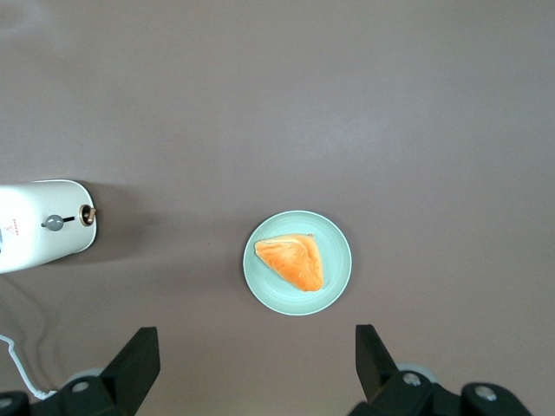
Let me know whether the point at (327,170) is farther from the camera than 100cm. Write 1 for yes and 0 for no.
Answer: 0
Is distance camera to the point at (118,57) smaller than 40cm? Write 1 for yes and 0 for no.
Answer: 0
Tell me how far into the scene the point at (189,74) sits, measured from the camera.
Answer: 60.1cm
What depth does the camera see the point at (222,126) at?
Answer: 61.0cm
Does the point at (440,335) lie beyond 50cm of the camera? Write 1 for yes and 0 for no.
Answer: 1
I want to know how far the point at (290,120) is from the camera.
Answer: 60.9cm
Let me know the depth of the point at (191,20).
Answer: 59.1cm
